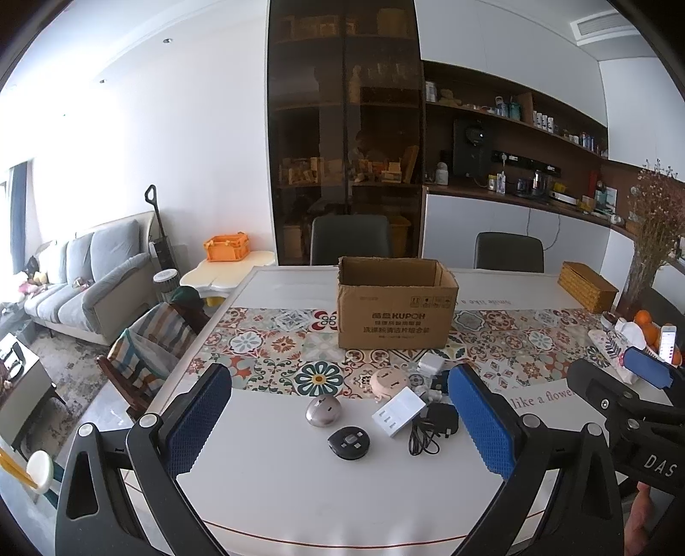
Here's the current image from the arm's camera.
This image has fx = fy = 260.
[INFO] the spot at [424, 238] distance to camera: 131.8 cm
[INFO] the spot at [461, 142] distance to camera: 134.9 cm
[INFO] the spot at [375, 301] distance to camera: 48.8 cm
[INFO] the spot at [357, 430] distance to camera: 34.7 cm
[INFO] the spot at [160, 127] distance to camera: 145.0 cm
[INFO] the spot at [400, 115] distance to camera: 116.5 cm
